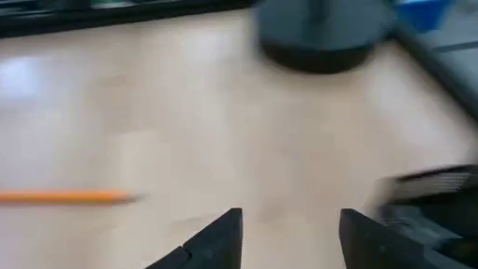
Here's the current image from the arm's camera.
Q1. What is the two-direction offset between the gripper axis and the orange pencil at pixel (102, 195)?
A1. You'd move 12.4 centimeters left and 3.7 centimeters down.

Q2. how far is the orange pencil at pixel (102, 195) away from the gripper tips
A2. Around 16.2 centimeters, I'd say.

